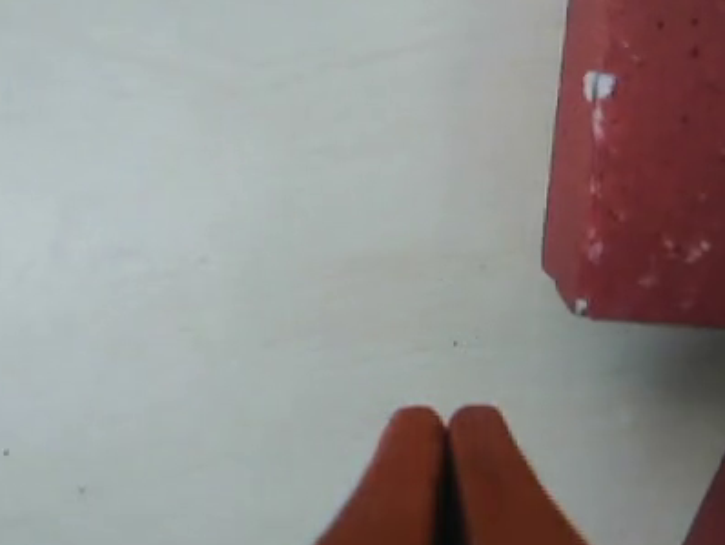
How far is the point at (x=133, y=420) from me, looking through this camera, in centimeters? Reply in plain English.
20.3 cm.
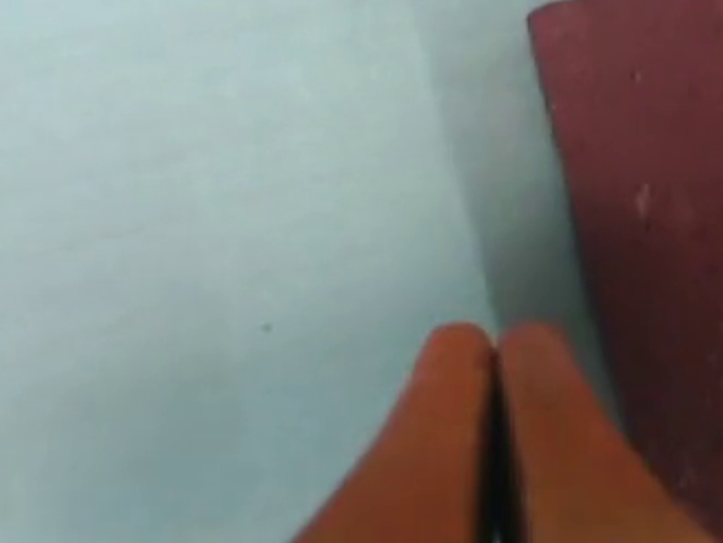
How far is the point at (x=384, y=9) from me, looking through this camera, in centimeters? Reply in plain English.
17.6 cm.
